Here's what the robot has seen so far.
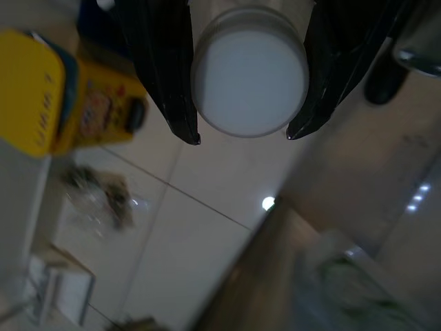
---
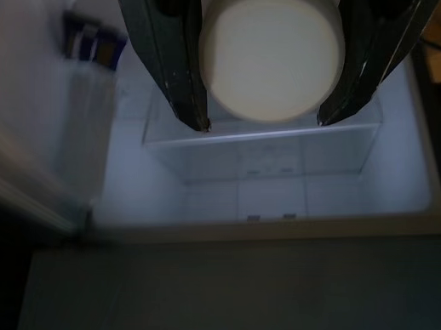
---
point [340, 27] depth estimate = 3 in
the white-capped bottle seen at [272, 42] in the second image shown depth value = 3 in
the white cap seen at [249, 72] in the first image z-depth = 3 in
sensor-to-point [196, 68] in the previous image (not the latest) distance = 3 in
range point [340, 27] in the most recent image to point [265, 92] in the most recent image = 1 in
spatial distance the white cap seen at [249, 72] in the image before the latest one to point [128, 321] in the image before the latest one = 41 in
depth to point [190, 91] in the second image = 3 in
